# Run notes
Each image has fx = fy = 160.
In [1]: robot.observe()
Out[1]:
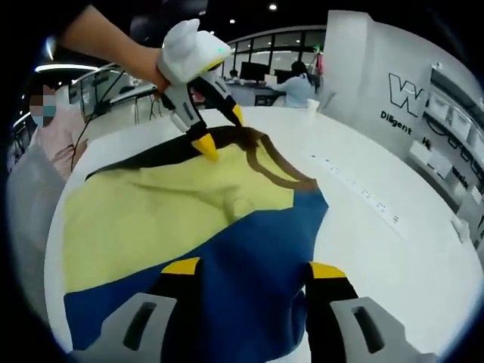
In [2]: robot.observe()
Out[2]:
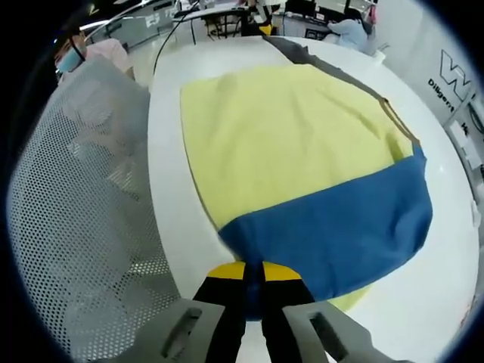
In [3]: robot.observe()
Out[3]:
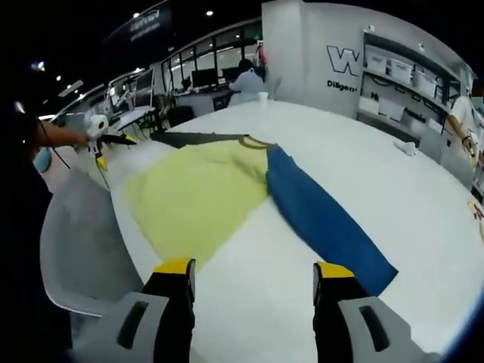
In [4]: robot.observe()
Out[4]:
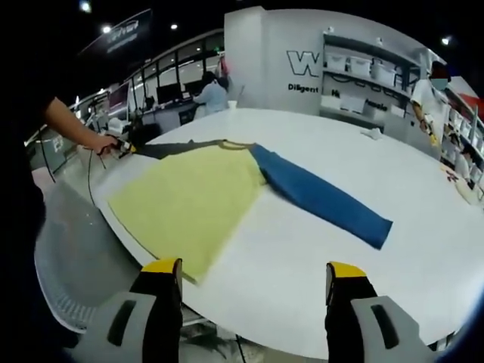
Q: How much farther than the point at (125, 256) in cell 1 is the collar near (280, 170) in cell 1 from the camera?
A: ~139 millimetres
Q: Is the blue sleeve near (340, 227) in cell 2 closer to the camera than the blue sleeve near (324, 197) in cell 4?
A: yes
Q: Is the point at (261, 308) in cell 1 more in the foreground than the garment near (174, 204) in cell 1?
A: yes
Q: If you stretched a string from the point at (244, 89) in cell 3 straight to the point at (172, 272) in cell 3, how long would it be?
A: ~2400 millimetres
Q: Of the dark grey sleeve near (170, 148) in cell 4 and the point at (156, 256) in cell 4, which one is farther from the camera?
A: the dark grey sleeve near (170, 148) in cell 4
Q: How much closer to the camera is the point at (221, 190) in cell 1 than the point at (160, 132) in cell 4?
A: 2066 millimetres
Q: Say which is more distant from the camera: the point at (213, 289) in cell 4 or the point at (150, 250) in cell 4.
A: the point at (150, 250) in cell 4
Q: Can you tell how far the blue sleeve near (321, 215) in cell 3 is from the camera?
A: ~270 millimetres
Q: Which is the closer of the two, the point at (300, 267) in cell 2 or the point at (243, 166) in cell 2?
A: the point at (300, 267) in cell 2
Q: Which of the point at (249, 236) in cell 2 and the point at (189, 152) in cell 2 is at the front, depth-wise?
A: the point at (249, 236) in cell 2
